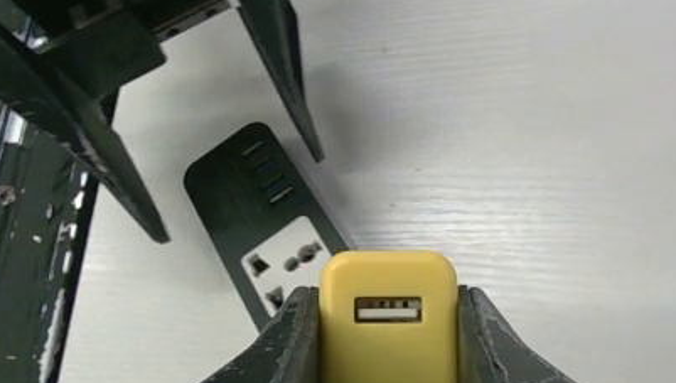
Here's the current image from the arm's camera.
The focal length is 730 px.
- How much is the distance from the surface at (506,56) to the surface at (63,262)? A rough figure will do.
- 25 cm
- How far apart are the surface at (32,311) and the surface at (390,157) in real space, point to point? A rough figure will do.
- 20 cm
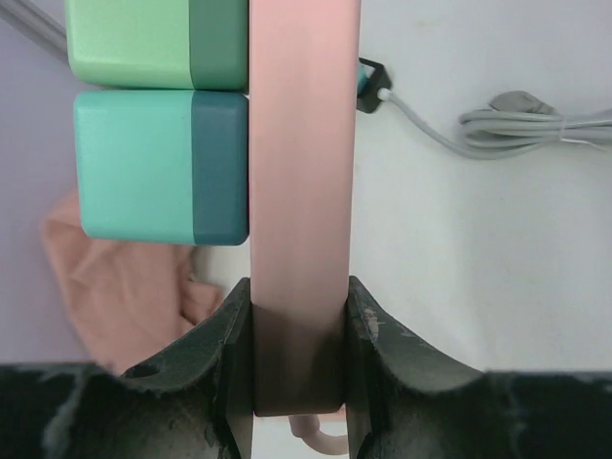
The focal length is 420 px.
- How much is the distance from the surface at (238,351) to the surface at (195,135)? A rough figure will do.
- 6 cm
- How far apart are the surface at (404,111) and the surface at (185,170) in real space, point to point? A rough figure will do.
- 41 cm
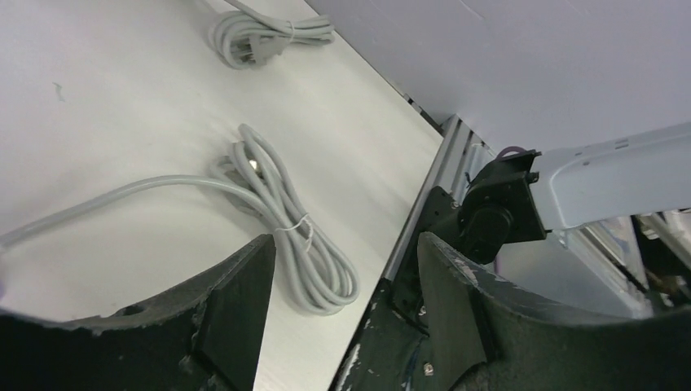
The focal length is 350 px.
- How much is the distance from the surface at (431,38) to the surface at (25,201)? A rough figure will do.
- 55 cm
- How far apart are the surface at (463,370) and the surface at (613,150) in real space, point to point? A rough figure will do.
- 25 cm
